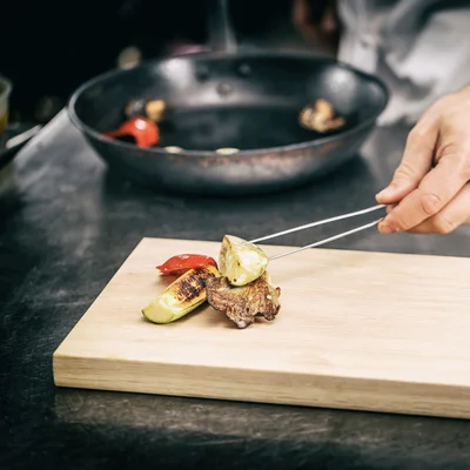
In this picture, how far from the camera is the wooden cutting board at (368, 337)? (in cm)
99.1
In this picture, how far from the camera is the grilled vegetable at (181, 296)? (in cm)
101.7
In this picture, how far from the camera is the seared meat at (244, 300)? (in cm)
100.7
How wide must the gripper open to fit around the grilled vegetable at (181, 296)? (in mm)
26
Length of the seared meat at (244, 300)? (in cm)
5.4
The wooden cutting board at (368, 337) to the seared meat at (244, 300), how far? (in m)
0.097
